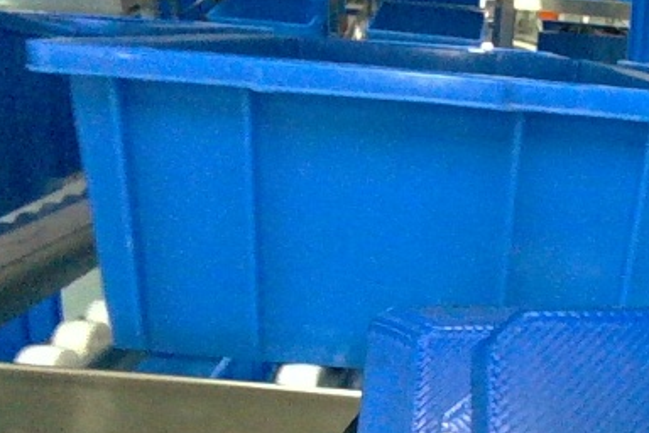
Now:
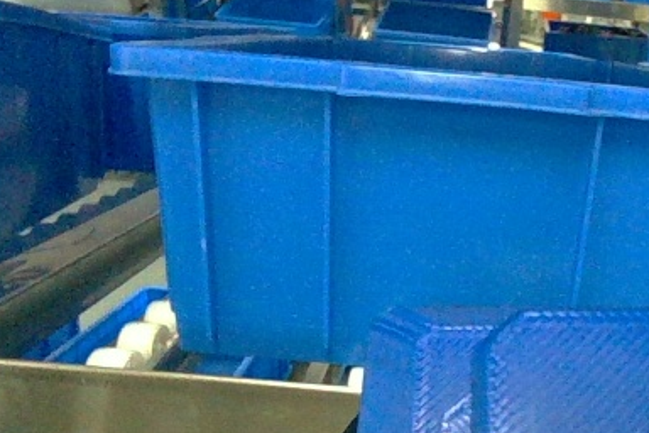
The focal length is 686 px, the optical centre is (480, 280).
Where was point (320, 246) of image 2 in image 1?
[246, 242]
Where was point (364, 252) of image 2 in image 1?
[290, 249]
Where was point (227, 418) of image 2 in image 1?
[145, 415]
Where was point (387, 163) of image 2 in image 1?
[310, 159]
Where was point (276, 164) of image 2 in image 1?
[199, 161]
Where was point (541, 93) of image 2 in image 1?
[458, 88]
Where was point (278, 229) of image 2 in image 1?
[203, 226]
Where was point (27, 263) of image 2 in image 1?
out of view
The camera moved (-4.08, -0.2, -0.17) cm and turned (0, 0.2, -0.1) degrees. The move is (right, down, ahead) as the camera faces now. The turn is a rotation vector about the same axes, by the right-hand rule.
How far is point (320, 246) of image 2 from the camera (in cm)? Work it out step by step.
Same point in image 1: (246, 242)
Lens distortion: small
With the camera's turn undone = (246, 242) rotated by (0, -0.2, 0.1) degrees = (243, 242)
Parallax in x = 243 - 320 = -77 px
Pixels from centre = 243 - 480 = -237 px
Depth = (focal length × move right - pixels from centre × move ahead) / parallax = (686 × (-4.08) - (-237) × (-0.17)) / (-77) = (-2798.88 - 40.29) / (-77) = -2839.17 / (-77) = 36.9 cm
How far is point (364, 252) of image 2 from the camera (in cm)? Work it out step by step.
Same point in image 1: (290, 249)
Lens distortion: small
With the camera's turn undone = (290, 249) rotated by (0, -0.2, 0.1) degrees = (287, 249)
Parallax in x = 287 - 364 = -77 px
Pixels from centre = 287 - 480 = -193 px
Depth = (focal length × move right - pixels from centre × move ahead) / parallax = (686 × (-4.08) - (-193) × (-0.17)) / (-77) = (-2798.88 - 32.81) / (-77) = -2831.69 / (-77) = 36.8 cm
